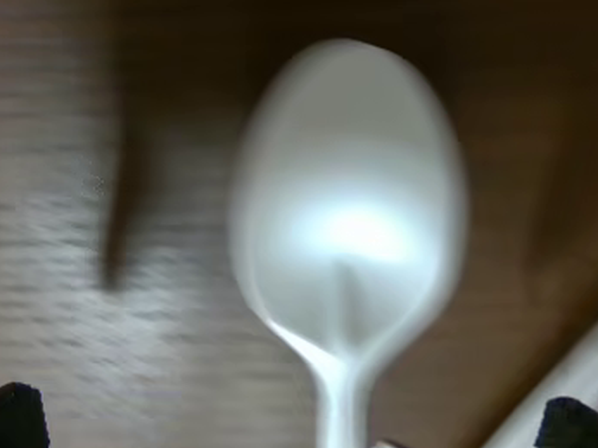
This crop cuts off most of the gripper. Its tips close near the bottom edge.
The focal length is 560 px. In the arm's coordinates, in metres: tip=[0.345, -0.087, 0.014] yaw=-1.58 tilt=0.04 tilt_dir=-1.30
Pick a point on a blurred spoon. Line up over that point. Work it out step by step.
Blurred spoon: at (344, 249)
Spot straight below the gripper: (281, 341)
Gap right in the picture ≈ 0.012 m
Gap up in the picture ≈ 0.024 m
Picture right, in the arm's axes = (cos(yaw), sin(yaw)) = (cos(-1.58), sin(-1.58)) = (-0.009, -1.000)
Picture up, in the arm's axes = (-sin(yaw), cos(yaw)) = (1.000, -0.009)
Move = gap right * picture right + gap up * picture up = 0.012 * (-0.009, -1.000) + 0.024 * (1.000, -0.009) = (0.024, -0.012) m
Target = tip + move = (0.345, -0.087) + (0.024, -0.012) = (0.369, -0.099) m
Length of the move = sqrt(0.024^2 + (-0.012)^2) = 0.027 m
Lined up before the move (within 0.02 m)? 0.027 >= 0.02, so no
